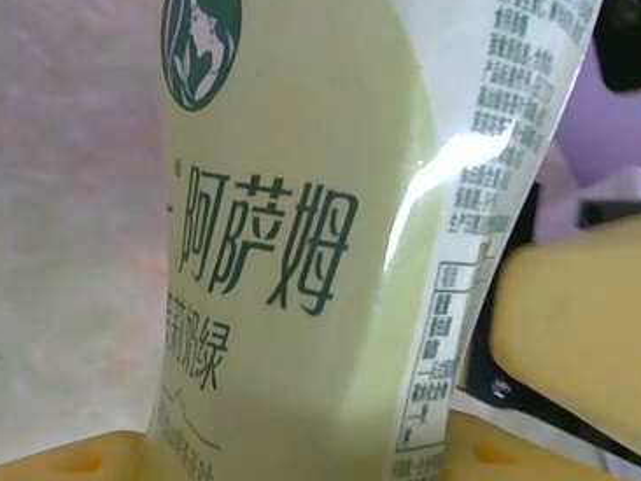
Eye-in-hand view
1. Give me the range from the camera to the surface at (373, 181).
approximately 6.7 centimetres
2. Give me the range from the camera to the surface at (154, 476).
approximately 8.2 centimetres
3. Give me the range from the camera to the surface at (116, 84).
approximately 35.1 centimetres
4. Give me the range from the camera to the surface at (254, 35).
approximately 6.8 centimetres
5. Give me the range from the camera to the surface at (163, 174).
approximately 34.9 centimetres
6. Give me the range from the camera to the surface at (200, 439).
approximately 7.6 centimetres
